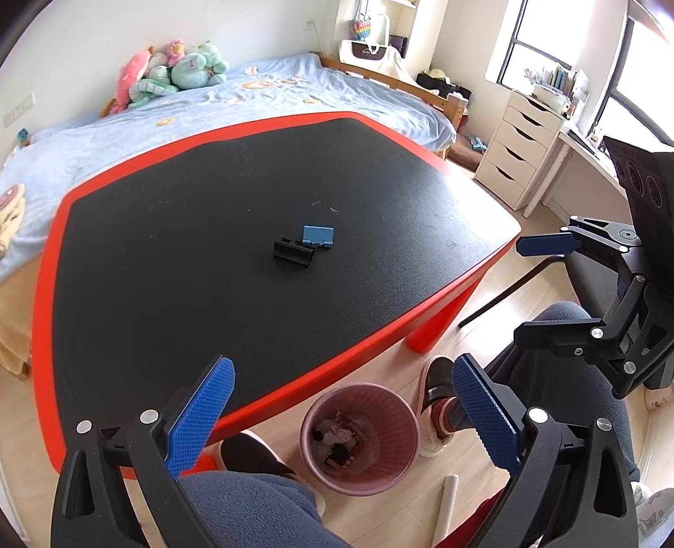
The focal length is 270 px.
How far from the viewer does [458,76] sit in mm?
1644

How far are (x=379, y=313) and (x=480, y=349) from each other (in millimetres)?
693

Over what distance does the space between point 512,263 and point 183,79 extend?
177.6 cm

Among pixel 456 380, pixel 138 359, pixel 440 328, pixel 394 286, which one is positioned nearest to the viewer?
pixel 456 380

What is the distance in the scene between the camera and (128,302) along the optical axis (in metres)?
0.215

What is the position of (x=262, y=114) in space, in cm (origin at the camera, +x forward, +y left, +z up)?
(70.6, 22.8, 49.0)

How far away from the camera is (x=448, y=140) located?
34.89 inches

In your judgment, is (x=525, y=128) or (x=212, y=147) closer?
(x=212, y=147)

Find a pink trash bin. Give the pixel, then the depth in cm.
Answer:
(360,440), 54.2 cm

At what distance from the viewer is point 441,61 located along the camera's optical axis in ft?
5.419

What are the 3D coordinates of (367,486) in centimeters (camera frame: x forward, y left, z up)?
(36.5, -5.2, -37.2)

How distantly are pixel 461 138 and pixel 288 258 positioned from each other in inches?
83.47

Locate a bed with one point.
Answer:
(208, 114)

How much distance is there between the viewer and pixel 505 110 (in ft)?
3.643

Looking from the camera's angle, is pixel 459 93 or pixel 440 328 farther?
pixel 459 93

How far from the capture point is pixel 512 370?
30.5cm

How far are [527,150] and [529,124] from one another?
16.0cm

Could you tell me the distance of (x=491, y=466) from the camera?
0.517 m

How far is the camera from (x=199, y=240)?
27.7 centimetres
